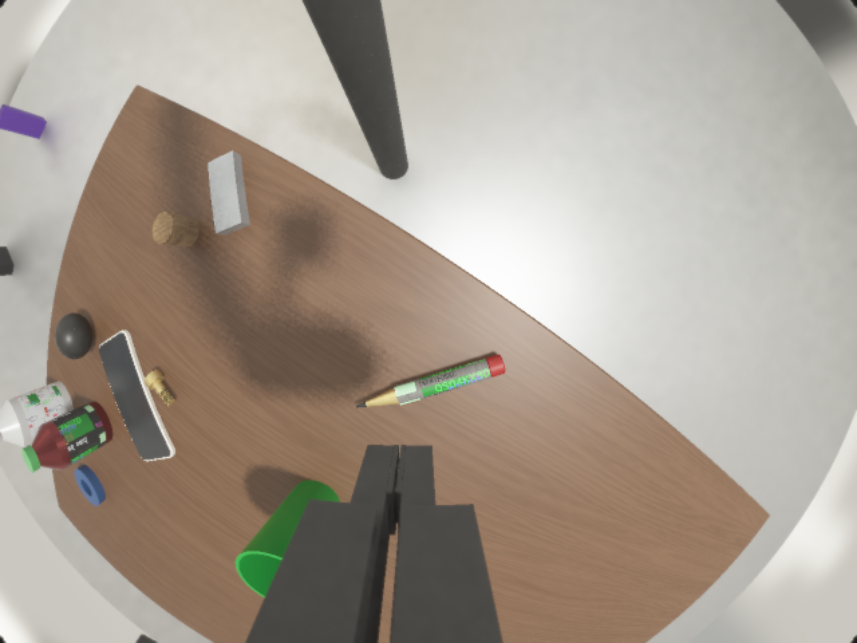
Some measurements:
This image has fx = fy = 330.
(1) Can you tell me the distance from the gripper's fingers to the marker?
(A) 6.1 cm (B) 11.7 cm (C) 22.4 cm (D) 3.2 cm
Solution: B
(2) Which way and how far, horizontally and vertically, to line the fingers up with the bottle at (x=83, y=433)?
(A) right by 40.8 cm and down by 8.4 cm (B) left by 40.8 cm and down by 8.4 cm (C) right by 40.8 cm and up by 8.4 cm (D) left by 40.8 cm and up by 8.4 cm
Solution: B
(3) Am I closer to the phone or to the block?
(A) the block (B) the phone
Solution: A
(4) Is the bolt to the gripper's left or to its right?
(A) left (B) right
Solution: A
